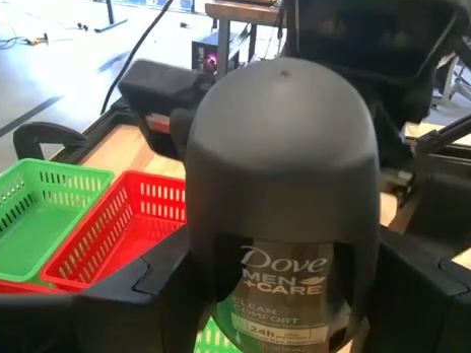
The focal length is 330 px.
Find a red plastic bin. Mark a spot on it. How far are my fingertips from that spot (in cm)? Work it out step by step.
Where the fingertips would meet: at (284, 230), depth ≈ 11.0 cm
Red plastic bin: at (137, 214), depth ≈ 38.9 cm
Forward = object depth - fingertip depth = 38.9 - 11.0 = 27.9 cm
Right of the fingertips ≈ -14.8 cm
Down from the fingertips ≈ 3.0 cm
Straight-line distance = sqrt(forward^2 + right^2 + down^2) = sqrt(27.9^2 + (-14.8)^2 + 3.0^2) = 31.7 cm
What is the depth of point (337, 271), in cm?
6.9
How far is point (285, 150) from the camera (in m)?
0.06
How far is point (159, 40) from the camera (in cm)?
368.8
